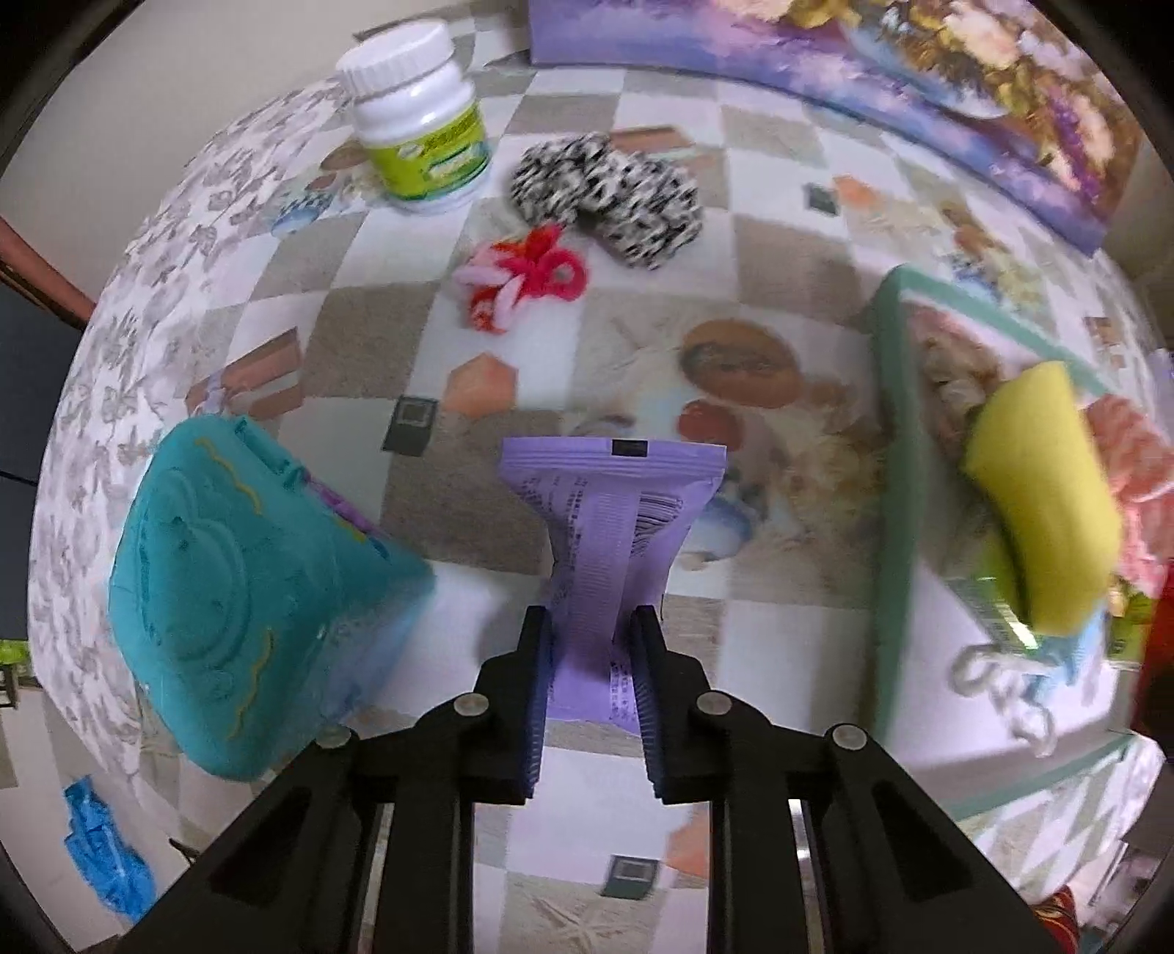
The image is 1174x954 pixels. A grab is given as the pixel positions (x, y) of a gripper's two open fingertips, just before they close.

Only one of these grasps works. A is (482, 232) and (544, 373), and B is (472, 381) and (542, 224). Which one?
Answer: A

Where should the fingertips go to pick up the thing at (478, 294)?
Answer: [[445, 321], [599, 259]]

